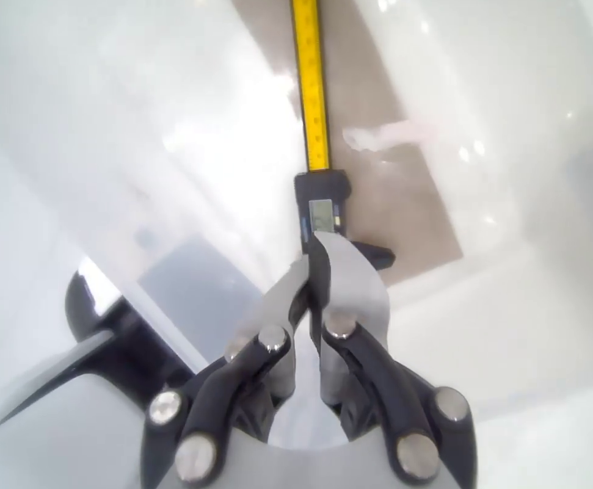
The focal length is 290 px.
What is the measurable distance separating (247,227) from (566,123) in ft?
0.689

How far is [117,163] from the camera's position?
23.1cm

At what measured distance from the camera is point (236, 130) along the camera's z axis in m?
0.200

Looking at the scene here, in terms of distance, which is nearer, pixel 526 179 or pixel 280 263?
pixel 526 179

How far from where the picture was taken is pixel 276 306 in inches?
3.90

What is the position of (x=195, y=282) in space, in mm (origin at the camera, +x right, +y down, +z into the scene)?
(-85, 33, 253)

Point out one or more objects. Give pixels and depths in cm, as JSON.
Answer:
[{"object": "yellow-and-black caliper", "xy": [313, 70], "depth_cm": 17.0}, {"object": "brown sheet", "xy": [386, 107], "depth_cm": 17.3}]

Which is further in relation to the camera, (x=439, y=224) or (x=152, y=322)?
(x=152, y=322)

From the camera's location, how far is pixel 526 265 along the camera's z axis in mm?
183

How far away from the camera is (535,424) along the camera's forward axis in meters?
0.224

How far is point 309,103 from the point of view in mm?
176

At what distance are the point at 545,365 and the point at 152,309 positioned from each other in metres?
0.336

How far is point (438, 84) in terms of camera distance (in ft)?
0.533

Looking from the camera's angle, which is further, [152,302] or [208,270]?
[152,302]

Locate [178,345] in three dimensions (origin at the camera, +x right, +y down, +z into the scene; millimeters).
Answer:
(-114, 97, 284)

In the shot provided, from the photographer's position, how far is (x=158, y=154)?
0.723 feet

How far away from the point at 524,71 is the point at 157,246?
276mm

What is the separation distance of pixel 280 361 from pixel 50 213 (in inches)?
11.32
